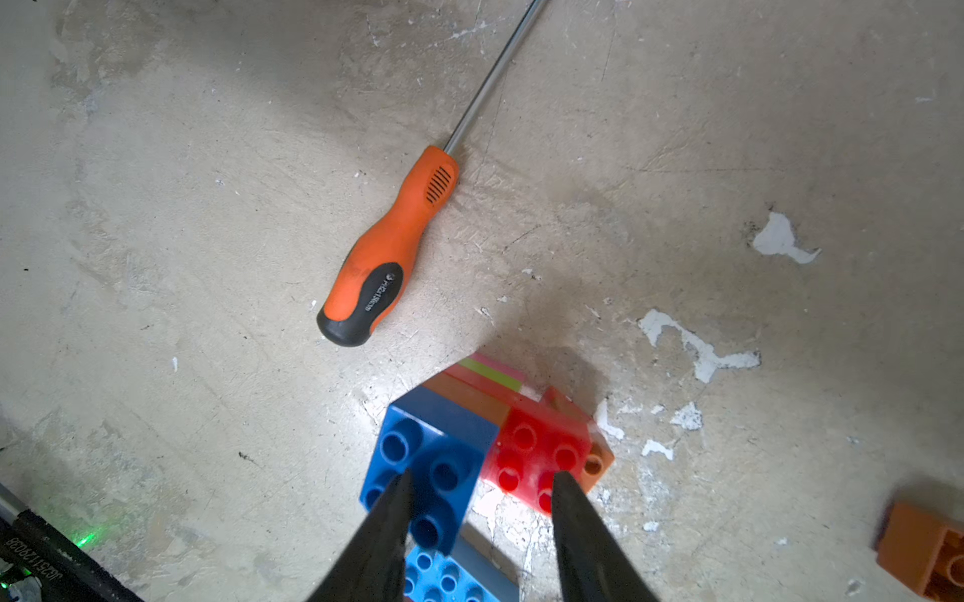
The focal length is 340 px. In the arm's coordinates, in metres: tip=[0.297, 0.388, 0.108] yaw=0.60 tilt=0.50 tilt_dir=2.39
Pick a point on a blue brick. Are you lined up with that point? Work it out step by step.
Blue brick: pixel (433, 452)
Spot straight below the gripper: (482, 492)
Error right in the picture ≈ -0.014 m
Error up in the picture ≈ 0.011 m
Picture right, in the arm's axes = (cos(yaw), sin(yaw)) = (cos(0.60), sin(0.60)) = (0.825, 0.565)
Picture up, in the arm's axes = (-sin(yaw), cos(yaw)) = (-0.565, 0.825)
Move = error right × picture right + error up × picture up = -0.014 × (0.825, 0.565) + 0.011 × (-0.565, 0.825) = (-0.018, 0.001) m
Goal = tip + move = (0.297, 0.388) + (-0.018, 0.001) = (0.279, 0.389) m
Length of the move = √((-0.018)² + 0.001²) = 0.018 m
Lined up (within 0.02 m)? 0.018 < 0.02, so yes
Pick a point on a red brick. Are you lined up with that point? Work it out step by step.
Red brick: pixel (538, 452)
Spot straight below the gripper: (482, 492)
Error right in the picture ≈ 0.018 m
Error up in the picture ≈ -0.002 m
Picture right, in the arm's axes = (cos(yaw), sin(yaw)) = (cos(0.60), sin(0.60)) = (0.825, 0.565)
Picture up, in the arm's axes = (-sin(yaw), cos(yaw)) = (-0.565, 0.825)
Move = error right × picture right + error up × picture up = 0.018 × (0.825, 0.565) + (-0.002) × (-0.565, 0.825) = (0.016, 0.009) m
Goal = tip + move = (0.297, 0.388) + (0.016, 0.009) = (0.313, 0.397) m
Length of the move = √(0.016² + 0.009²) = 0.018 m
Lined up (within 0.02 m)? 0.018 < 0.02, so yes
